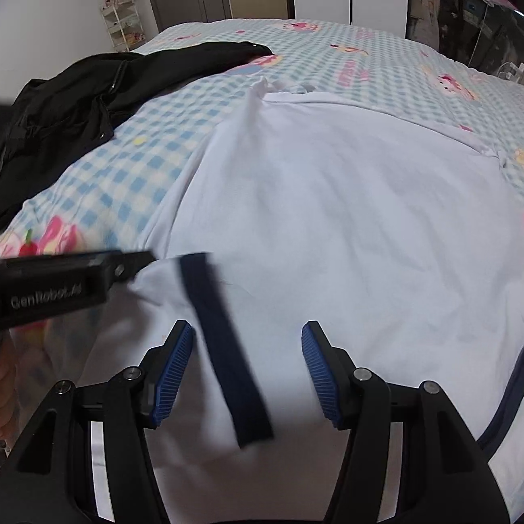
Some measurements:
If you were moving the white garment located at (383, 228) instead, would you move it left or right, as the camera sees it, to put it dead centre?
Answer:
left
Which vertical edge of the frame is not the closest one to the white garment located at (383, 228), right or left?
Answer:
left
